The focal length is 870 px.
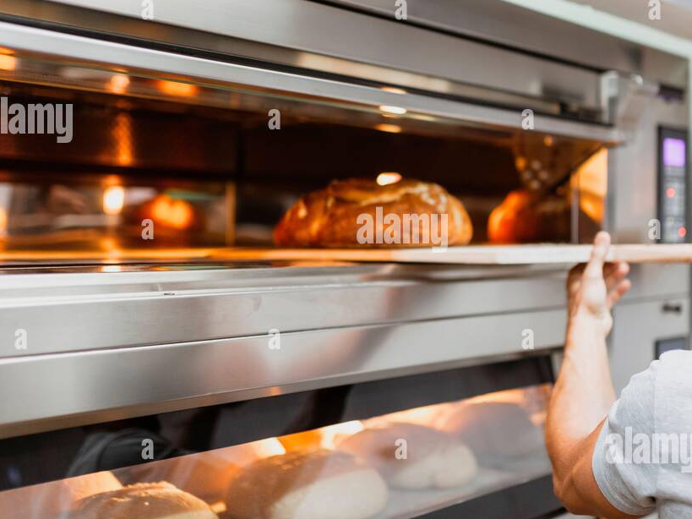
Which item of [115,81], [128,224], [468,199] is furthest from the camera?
[468,199]

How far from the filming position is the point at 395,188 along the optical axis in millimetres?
1352

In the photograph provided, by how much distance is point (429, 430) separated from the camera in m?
1.30

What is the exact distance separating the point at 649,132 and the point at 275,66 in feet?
2.95

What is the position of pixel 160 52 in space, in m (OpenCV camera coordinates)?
(-0.19, -0.22, 0.93)

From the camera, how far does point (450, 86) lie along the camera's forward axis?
125 cm

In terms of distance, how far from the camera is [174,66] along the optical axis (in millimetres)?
936

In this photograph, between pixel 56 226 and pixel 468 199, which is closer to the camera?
pixel 56 226

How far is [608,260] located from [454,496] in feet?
1.38

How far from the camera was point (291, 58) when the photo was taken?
107 cm

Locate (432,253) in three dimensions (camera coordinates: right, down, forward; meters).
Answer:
(0.11, -0.01, 1.11)

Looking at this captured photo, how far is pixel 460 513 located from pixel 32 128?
31.5 inches

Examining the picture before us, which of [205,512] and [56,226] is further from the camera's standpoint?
[56,226]

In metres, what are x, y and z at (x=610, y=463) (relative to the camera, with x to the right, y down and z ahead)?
(0.27, 0.21, 0.86)

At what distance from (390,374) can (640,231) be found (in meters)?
0.71

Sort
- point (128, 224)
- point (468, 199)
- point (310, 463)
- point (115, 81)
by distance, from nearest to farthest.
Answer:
point (115, 81), point (310, 463), point (128, 224), point (468, 199)

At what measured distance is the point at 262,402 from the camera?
3.48ft

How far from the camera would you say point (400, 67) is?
117cm

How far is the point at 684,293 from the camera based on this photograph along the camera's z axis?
178 centimetres

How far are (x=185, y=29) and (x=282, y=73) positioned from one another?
0.13 metres

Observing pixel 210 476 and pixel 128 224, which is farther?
pixel 128 224

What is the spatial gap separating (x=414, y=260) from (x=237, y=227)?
475mm

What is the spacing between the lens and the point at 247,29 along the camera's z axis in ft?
3.32
